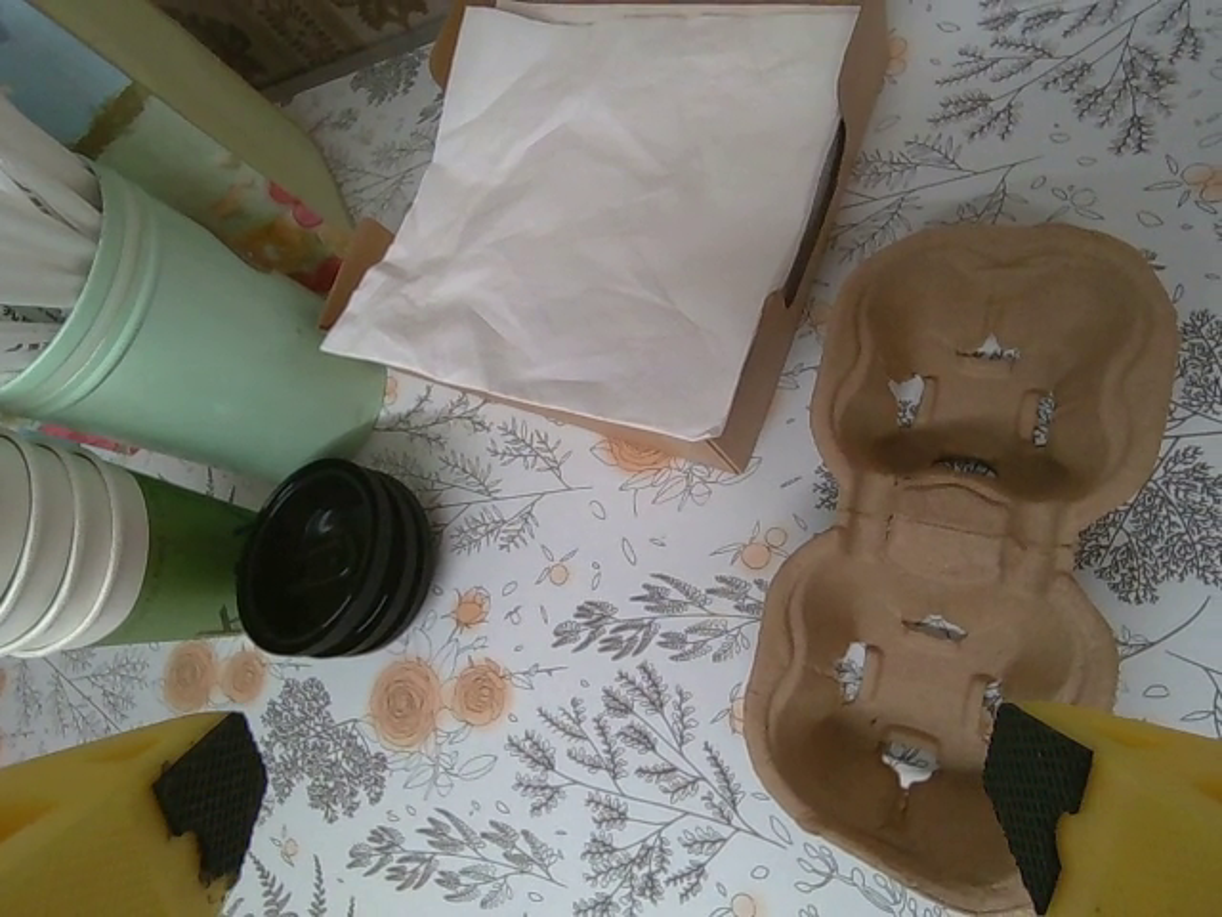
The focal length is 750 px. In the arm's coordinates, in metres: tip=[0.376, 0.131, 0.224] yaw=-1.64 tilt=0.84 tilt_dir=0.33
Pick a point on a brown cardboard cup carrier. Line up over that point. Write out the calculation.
Brown cardboard cup carrier: at (940, 568)
Spot straight below the gripper: (842, 713)
Gap right in the image ≈ 0.040 m
Gap up in the image ≈ 0.044 m
Image right, in the arm's axes = (cos(yaw), sin(yaw)) = (cos(-1.64), sin(-1.64)) = (-0.069, -0.998)
Image up, in the arm's axes = (-sin(yaw), cos(yaw)) = (0.998, -0.069)
Move = gap right * image right + gap up * image up = 0.040 * (-0.069, -0.998) + 0.044 * (0.998, -0.069) = (0.041, -0.043) m
Goal = tip + move = (0.376, 0.131) + (0.041, -0.043) = (0.417, 0.088) m
Distance to move = sqrt(0.041^2 + (-0.043)^2) = 0.059 m
Lined up before the move (within 0.02 m)? 0.059 >= 0.02, so no
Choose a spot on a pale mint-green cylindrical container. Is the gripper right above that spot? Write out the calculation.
Pale mint-green cylindrical container: at (184, 354)
Spot straight below the gripper: (842, 713)
Gap right in the image ≈ -0.228 m
Gap up in the image ≈ 0.141 m
Image right, in the arm's axes = (cos(yaw), sin(yaw)) = (cos(-1.64), sin(-1.64)) = (-0.069, -0.998)
Image up, in the arm's axes = (-sin(yaw), cos(yaw)) = (0.998, -0.069)
Move = gap right * image right + gap up * image up = -0.228 * (-0.069, -0.998) + 0.141 * (0.998, -0.069) = (0.156, 0.218) m
Goal = tip + move = (0.376, 0.131) + (0.156, 0.218) = (0.532, 0.349) m
Distance to move = sqrt(0.156^2 + 0.218^2) = 0.268 m
Lined up (within 0.02 m)? 0.268 >= 0.02, so no
